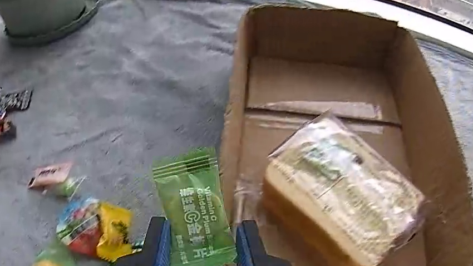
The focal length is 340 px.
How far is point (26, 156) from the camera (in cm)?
30.3
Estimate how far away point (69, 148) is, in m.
0.304
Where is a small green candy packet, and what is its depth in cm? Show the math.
Location: (195, 217)
Edge pixels: (167, 218), (223, 207)
Apparent size = √((223 - 167)² + (218 - 207)²) = 57 px
True size ≈ 2.1 cm
Depth = focal length · true size / apparent size = 340 · 2.1 / 57 = 12.5 cm
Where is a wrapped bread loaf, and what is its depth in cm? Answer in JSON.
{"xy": [340, 197], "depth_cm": 20.5}
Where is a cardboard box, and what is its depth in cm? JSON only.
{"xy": [447, 147], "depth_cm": 21.1}
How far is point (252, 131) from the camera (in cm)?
29.5
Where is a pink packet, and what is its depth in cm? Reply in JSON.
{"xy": [48, 175], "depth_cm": 27.5}
